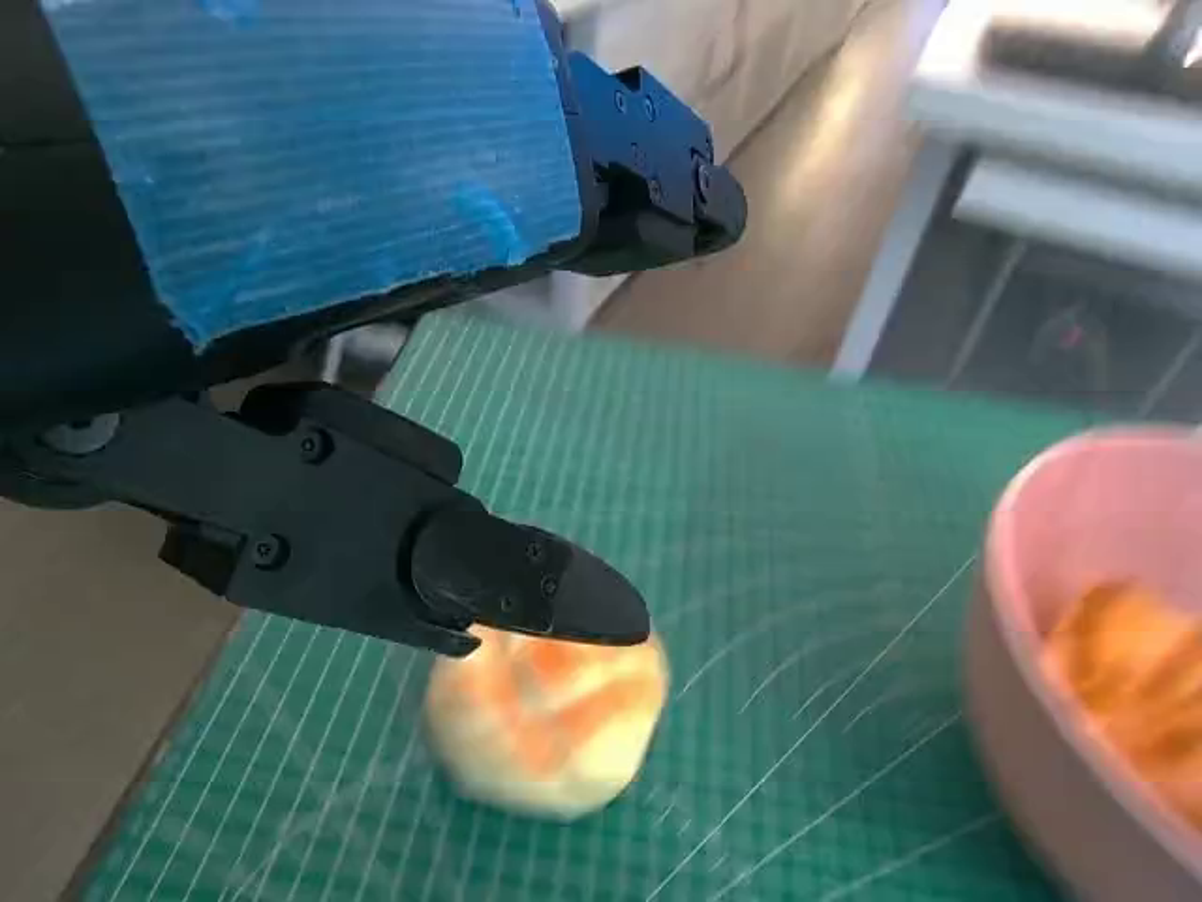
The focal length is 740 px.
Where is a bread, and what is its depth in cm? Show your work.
Location: (539, 724)
Endpoints: (426, 719), (653, 730)
Span in pixels = √((653 - 426)² + (730 - 719)²) = 227 px
Actual span ≈ 7.3 cm
Distance from the camera = focal length × actual span / span in pixels = 740 × 7.3 / 227 = 23.8 cm
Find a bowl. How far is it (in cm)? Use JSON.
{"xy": [1103, 508], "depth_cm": 28.5}
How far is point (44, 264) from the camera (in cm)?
4.8
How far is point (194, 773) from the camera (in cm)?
24.1
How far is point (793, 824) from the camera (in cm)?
25.4
